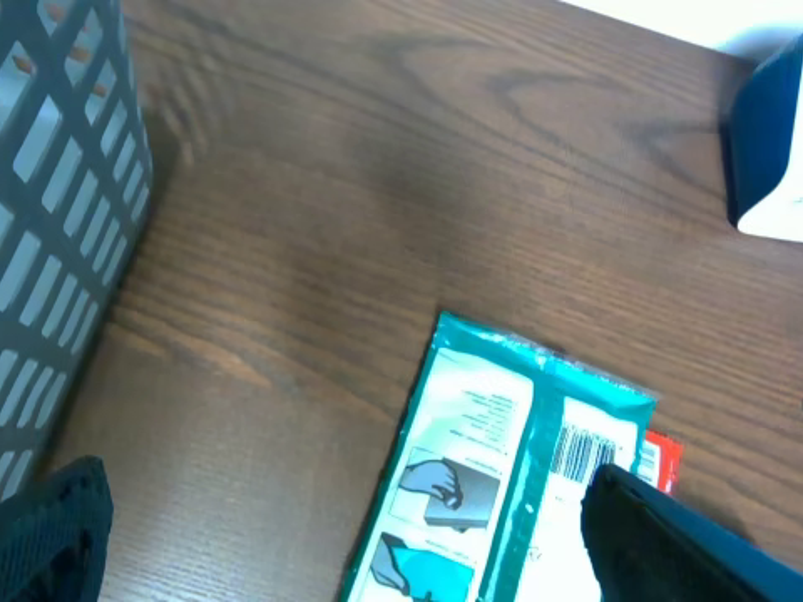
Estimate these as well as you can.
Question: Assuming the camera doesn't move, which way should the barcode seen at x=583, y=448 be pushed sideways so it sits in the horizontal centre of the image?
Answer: left

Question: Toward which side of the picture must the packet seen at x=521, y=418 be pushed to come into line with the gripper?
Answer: left

